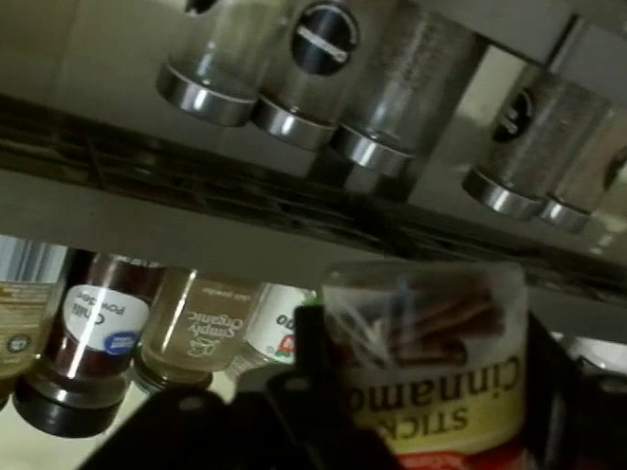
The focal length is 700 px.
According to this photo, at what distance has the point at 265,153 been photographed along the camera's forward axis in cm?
36.0

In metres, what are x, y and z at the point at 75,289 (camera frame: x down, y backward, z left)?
(0.022, -0.276, 0.096)

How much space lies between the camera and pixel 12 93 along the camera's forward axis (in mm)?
301

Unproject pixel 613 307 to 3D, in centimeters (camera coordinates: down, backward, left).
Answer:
(4.3, -41.4, -17.5)

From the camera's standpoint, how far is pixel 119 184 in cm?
26.7

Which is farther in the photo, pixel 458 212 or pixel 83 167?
pixel 458 212

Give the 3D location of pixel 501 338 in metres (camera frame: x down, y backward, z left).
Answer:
(0.020, -0.137, -0.036)

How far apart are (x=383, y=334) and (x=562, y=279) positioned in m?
0.317

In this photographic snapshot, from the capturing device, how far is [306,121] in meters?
0.314

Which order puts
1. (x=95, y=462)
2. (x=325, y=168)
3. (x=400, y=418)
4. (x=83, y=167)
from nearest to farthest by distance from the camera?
1. (x=95, y=462)
2. (x=400, y=418)
3. (x=83, y=167)
4. (x=325, y=168)

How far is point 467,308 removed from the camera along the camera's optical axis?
0.136 meters

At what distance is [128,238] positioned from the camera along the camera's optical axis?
26.0cm

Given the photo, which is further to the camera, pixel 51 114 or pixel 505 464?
pixel 51 114

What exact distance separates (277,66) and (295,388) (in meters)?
0.211

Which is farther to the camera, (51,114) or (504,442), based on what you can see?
(51,114)

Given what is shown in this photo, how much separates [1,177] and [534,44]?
0.212 m

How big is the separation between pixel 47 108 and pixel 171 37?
0.067 meters

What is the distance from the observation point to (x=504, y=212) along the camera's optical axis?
379 mm

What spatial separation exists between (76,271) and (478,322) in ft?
0.619

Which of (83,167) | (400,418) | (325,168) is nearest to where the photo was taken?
(400,418)

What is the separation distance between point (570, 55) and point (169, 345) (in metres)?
0.216

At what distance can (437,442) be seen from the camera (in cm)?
13.5

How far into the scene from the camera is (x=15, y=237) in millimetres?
242
